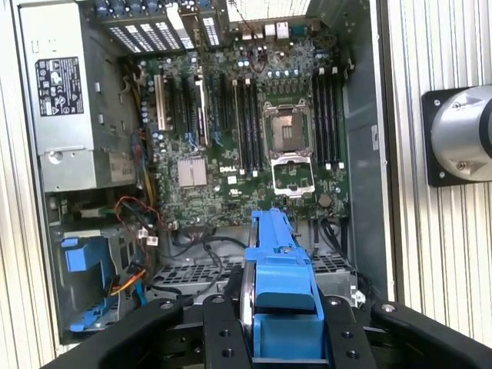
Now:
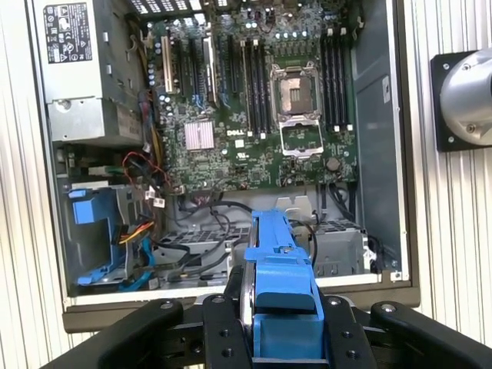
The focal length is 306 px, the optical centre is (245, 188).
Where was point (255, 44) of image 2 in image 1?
[247, 83]
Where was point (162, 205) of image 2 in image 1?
[155, 243]
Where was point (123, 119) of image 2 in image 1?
[115, 163]
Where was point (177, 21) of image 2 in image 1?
[170, 59]
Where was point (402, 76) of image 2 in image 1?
[390, 128]
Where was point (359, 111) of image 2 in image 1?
[350, 148]
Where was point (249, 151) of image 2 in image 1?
[241, 188]
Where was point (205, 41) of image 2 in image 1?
[197, 84]
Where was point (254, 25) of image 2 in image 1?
[247, 63]
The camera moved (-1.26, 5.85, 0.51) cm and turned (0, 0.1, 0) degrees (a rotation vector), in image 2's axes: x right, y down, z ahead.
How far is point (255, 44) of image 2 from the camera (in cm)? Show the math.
Match in image 1: (247, 83)
Lens distortion: small
With the camera's turn undone = (247, 83) rotated by (0, -0.1, 0) degrees = (246, 83)
Parallax in y = 83 - 44 = 39 px
Pixels from centre = 83 - 188 = -105 px
Depth = (focal length * move down - pixels from centre * move ahead) / parallax = (306 * 5.85 - (-105) * 0.51) / 39 = (1790.1 - (-53.55)) / 39 = 1843.65 / 39 = 47.3 cm
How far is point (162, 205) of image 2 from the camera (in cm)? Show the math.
Match in image 1: (155, 243)
Lens distortion: small
With the camera's turn undone = (155, 243) rotated by (0, -0.1, 0) degrees = (154, 243)
Parallax in y = 243 - 205 = 38 px
Pixels from centre = 243 - 188 = 55 px
Depth = (focal length * move down - pixels from centre * move ahead) / parallax = (306 * 5.85 - 55 * 0.51) / 38 = (1790.1 - 28.05) / 38 = 1762.05 / 38 = 46.4 cm
